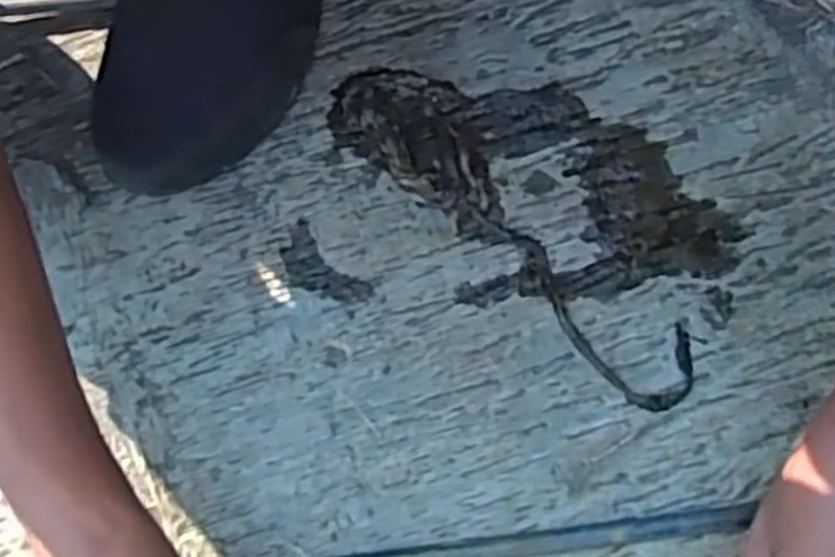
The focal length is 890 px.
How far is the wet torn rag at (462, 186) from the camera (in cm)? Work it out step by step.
Endpoints: (344, 77), (664, 410)
Physical size ≈ 25.4 cm
Size in the image = √((664 - 344)² + (410 - 77)²) = 462 px
Depth = focal length · physical size / size in the image = 890 · 25.4 / 462 = 48.9 cm
